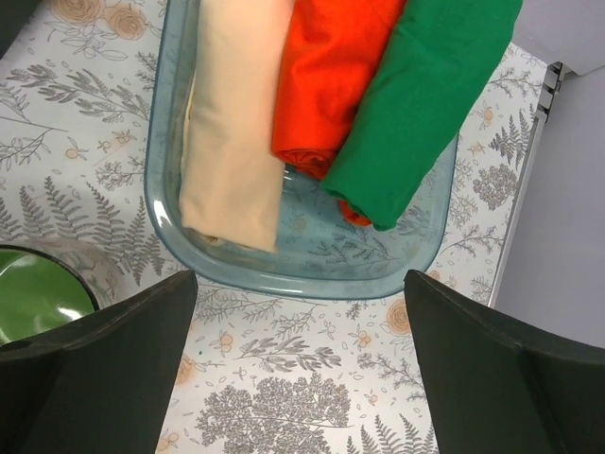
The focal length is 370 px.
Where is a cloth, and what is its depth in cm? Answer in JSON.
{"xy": [448, 44], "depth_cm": 28.6}
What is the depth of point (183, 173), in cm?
28.4
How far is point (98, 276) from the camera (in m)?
0.243
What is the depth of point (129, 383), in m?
0.093
